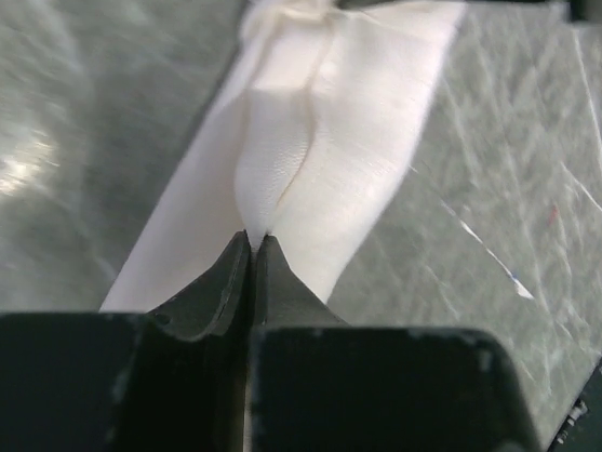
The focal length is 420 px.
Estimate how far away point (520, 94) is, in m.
0.243
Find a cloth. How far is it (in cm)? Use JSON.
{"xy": [299, 155], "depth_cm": 17.9}
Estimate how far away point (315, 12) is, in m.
0.178
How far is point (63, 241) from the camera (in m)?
0.159
